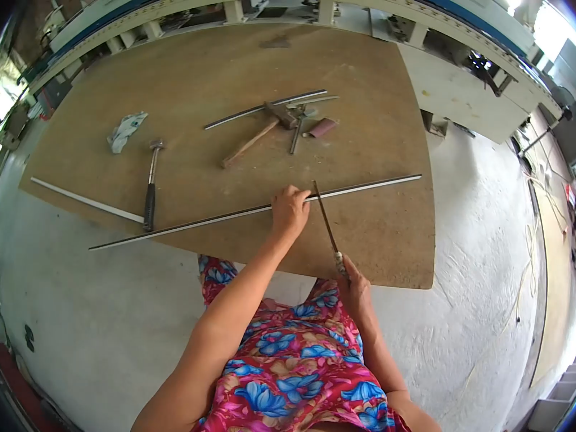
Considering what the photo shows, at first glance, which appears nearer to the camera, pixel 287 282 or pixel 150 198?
pixel 150 198

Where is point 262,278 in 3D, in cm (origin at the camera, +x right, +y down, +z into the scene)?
(-4.5, 11.1, 38.2)

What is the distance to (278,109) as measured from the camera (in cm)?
58.6

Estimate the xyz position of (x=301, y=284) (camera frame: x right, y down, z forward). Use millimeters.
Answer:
(59, 309, 972)

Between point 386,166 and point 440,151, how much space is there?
3.355ft

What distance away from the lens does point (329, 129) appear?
59.2cm

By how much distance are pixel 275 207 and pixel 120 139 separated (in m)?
0.605

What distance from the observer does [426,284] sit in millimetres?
466

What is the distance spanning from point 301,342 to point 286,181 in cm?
36.8

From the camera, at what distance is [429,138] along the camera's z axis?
1212mm

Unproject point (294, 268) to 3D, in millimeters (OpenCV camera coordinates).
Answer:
(15, 118, 494)

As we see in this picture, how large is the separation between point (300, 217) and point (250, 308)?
205 millimetres

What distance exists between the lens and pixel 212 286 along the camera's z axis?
52.6cm

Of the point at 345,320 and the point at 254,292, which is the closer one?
the point at 254,292

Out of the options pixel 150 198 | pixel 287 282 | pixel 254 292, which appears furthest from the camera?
pixel 287 282

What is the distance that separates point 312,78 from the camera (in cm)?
66.9

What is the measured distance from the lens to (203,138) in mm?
582

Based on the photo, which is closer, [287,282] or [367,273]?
[367,273]

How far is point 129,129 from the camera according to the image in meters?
0.584

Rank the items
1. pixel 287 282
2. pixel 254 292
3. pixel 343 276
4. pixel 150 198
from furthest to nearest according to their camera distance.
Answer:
pixel 287 282
pixel 150 198
pixel 343 276
pixel 254 292

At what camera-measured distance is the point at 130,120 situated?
58.3cm

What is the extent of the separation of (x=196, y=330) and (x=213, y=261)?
0.297 meters

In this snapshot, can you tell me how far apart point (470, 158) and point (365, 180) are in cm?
132.1
